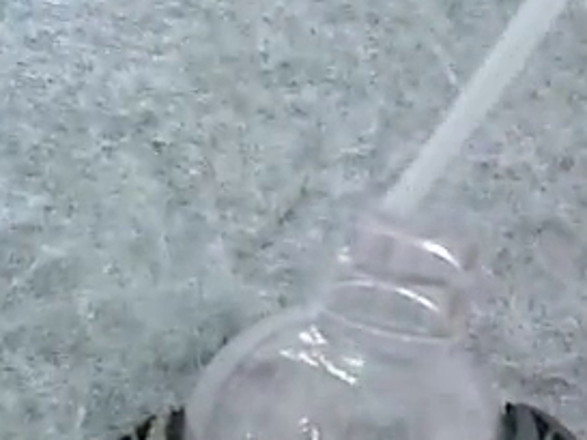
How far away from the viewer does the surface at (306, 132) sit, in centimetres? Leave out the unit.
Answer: 27.8
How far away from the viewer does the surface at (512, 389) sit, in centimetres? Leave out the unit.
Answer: 24.0
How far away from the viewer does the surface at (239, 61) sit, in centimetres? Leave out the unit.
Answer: 29.0
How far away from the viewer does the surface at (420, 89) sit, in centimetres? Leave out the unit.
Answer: 29.1
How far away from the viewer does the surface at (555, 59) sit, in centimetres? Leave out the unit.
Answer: 30.4
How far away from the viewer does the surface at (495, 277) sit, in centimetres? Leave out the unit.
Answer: 25.8
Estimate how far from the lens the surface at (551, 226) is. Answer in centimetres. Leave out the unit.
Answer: 26.9
